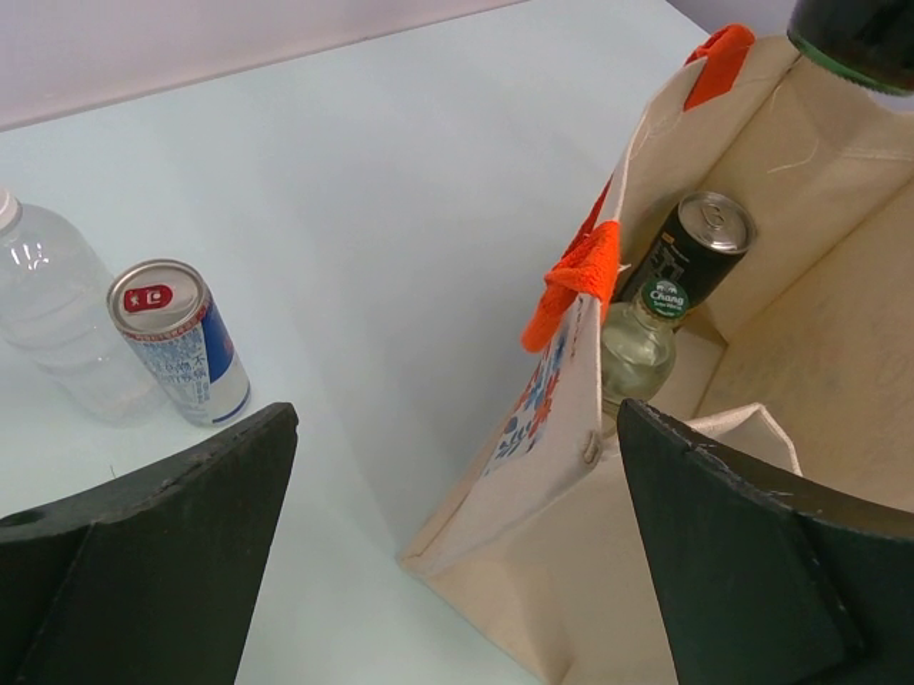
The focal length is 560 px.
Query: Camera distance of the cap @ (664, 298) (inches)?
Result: about 12 in
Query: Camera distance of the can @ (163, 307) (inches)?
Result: about 12 in
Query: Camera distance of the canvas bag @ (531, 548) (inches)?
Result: about 15 in
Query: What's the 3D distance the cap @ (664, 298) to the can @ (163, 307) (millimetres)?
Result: about 276 mm
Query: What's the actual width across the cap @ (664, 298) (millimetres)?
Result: about 25 mm
